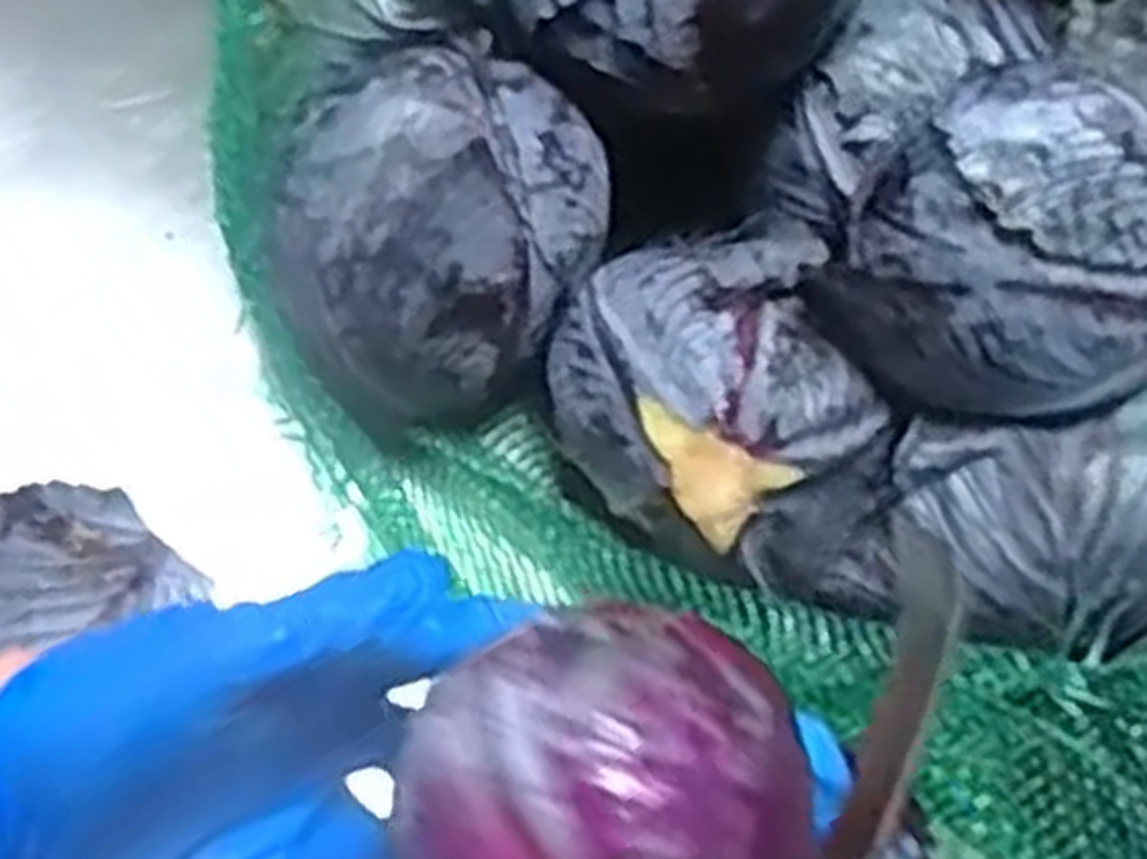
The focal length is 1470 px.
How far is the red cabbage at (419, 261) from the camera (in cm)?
50.5
